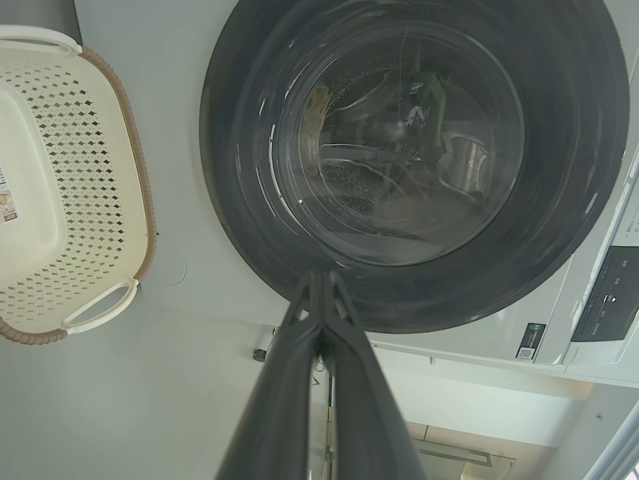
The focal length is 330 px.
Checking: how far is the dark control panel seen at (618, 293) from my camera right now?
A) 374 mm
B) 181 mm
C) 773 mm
A)
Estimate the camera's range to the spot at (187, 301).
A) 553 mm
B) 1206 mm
A)
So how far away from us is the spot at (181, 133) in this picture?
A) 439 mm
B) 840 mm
A)
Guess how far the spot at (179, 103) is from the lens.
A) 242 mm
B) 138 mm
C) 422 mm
C)
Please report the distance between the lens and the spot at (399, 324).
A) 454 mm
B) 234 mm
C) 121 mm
A)
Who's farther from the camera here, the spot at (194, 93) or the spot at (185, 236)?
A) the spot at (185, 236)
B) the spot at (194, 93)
A)
